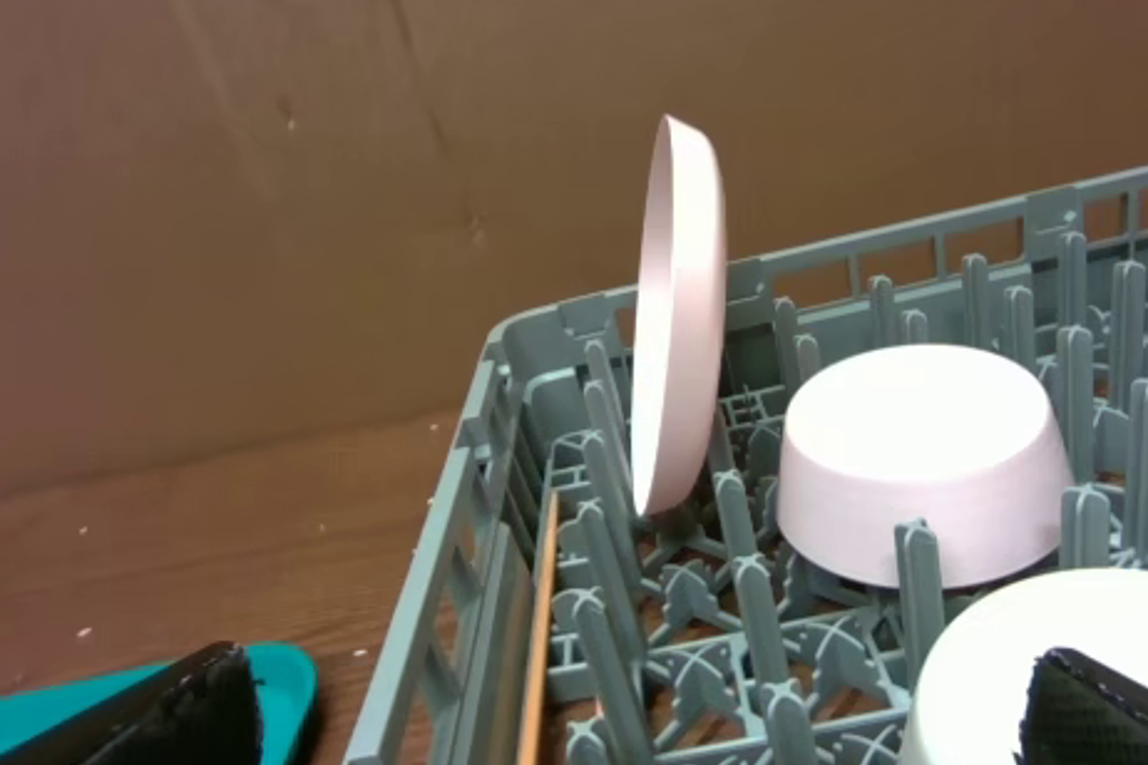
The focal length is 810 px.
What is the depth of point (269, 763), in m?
0.344
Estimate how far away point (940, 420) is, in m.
0.293
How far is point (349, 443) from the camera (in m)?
0.635
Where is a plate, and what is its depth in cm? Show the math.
Position in the image: (679, 311)
Edges: (662, 509), (697, 130)
Span in pixels = sqrt((697 - 662)^2 + (509 - 130)^2) = 381 px
Real span: about 14.8 cm
Depth = focal length * real span / span in pixels = 810 * 14.8 / 381 = 31.5 cm
